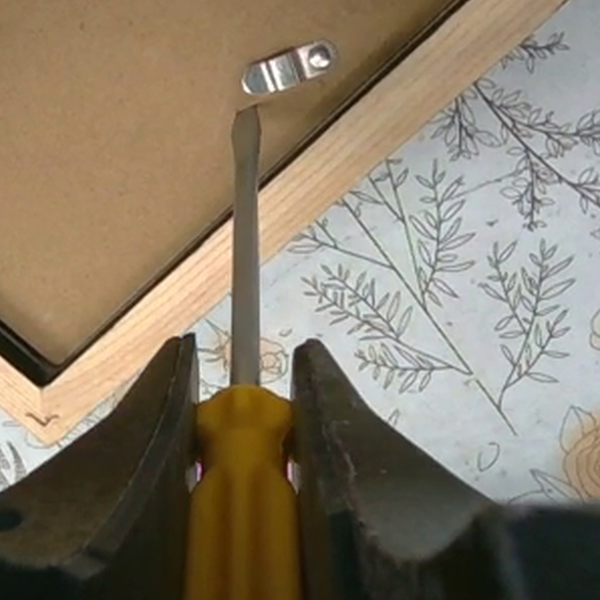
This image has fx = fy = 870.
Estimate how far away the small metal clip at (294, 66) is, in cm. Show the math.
Real size: about 2.3 cm
Edge pixels: (243, 87), (335, 50)
Size in pixels = sqrt((335 - 243)^2 + (87 - 50)^2) = 99 px
Depth = focal length * real size / size in pixels = 870 * 2.3 / 99 = 20.2 cm
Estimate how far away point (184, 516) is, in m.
0.10
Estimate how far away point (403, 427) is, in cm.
25.7
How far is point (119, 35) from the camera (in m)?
0.21
